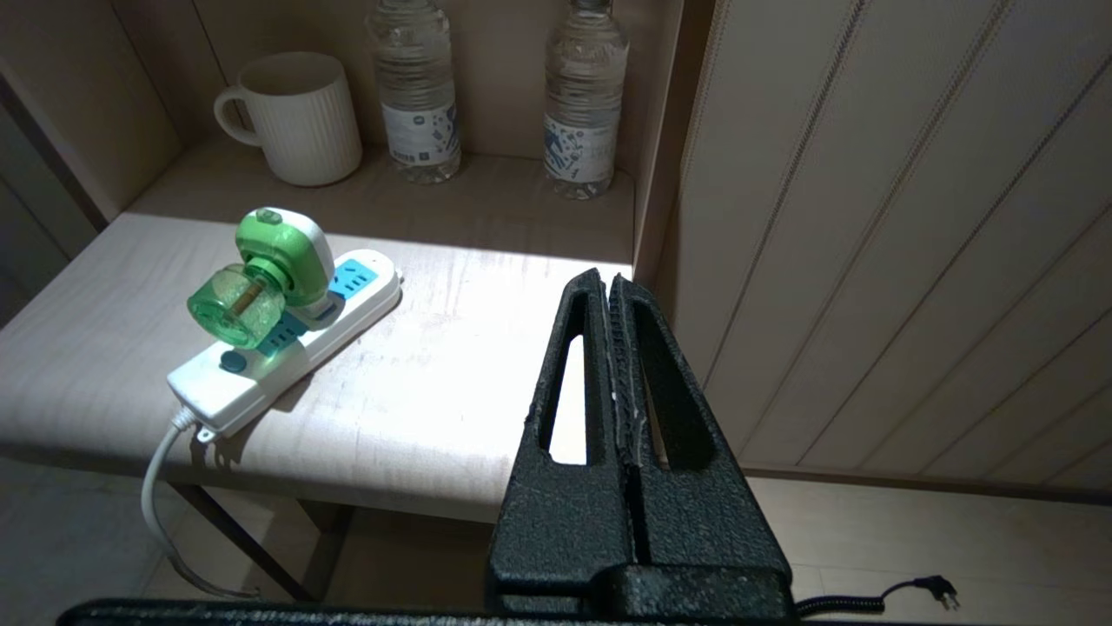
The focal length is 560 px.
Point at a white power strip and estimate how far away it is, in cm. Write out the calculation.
Location: (229, 383)
Endpoints: (192, 410), (395, 270)
Span in the image = sqrt((395 - 192)^2 + (410 - 270)^2) = 247 px
Physical span ≈ 16.8 cm
Depth = focal length * physical span / span in the image = 560 * 16.8 / 247 = 38.1 cm
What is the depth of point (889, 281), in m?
0.703
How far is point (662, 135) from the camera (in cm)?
40.8
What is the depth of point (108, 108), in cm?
52.2
